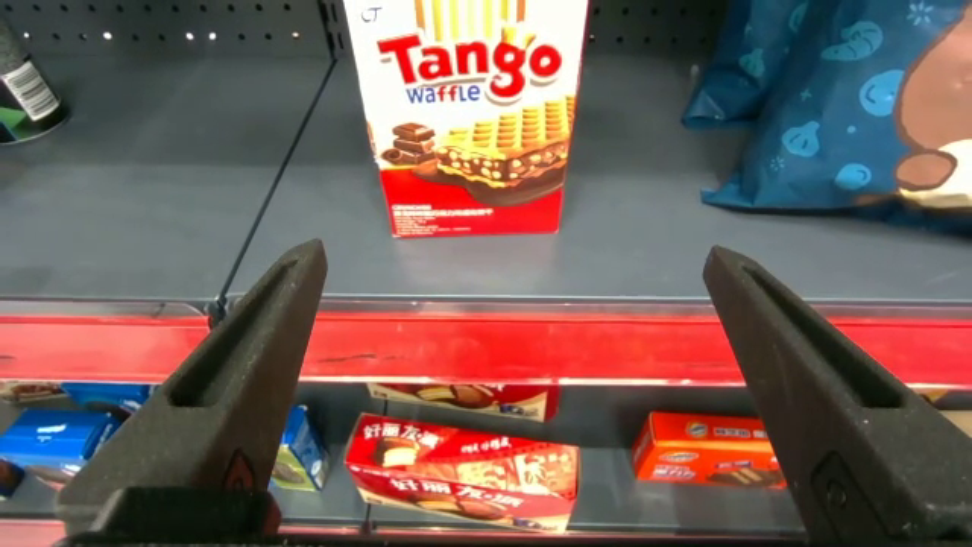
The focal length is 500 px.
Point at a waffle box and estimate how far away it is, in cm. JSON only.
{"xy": [467, 63], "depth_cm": 20.5}
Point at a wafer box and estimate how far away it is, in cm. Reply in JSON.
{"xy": [693, 447], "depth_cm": 50.8}
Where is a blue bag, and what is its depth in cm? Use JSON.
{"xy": [761, 28], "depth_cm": 31.0}
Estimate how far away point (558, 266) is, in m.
0.264
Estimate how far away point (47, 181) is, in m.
0.323
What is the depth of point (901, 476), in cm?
6.4
